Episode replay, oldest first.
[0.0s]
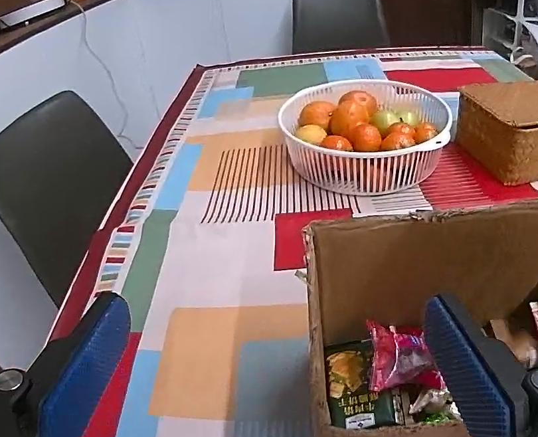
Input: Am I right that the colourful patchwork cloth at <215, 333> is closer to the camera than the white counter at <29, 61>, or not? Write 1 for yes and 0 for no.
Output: 1
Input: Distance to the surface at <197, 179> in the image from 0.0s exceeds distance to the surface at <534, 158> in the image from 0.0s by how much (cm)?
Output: 14.2 cm
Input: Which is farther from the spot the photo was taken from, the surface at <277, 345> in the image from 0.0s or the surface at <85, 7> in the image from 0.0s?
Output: the surface at <85, 7> in the image from 0.0s
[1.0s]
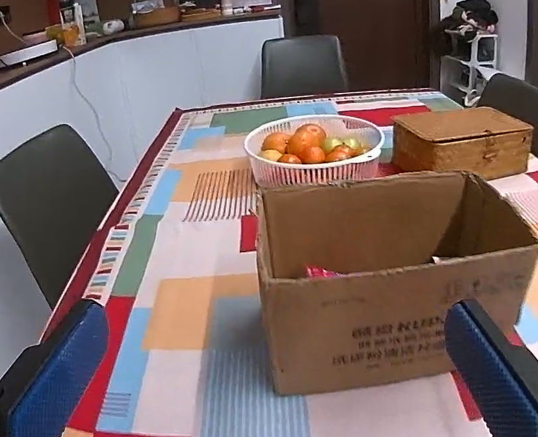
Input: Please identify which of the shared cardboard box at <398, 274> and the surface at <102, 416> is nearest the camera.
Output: the shared cardboard box at <398, 274>
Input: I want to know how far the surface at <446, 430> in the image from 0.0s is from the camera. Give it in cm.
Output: 15.2 cm
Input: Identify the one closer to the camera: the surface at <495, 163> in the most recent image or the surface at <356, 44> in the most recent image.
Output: the surface at <495, 163> in the most recent image
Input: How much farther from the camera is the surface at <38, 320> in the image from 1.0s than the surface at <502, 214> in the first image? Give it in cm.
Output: 88.9 cm
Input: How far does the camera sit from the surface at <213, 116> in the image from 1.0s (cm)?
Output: 118.4 cm
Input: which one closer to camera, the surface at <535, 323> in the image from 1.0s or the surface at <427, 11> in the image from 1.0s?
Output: the surface at <535, 323> in the image from 1.0s
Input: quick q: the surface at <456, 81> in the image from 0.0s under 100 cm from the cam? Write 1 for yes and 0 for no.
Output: 1
